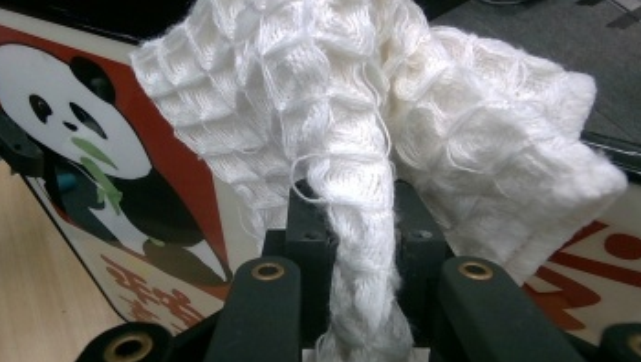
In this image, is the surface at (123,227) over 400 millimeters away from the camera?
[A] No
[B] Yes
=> A
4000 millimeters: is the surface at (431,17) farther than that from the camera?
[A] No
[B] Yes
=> A
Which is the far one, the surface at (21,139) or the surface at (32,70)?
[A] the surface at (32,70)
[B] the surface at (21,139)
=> B
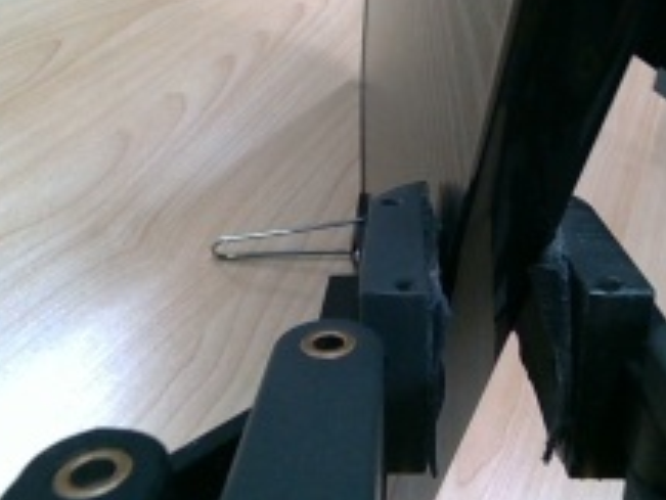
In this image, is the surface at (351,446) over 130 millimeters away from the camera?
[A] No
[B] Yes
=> A
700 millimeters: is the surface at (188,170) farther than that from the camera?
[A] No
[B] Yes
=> A
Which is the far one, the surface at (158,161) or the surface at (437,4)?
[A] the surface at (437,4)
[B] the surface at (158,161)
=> B
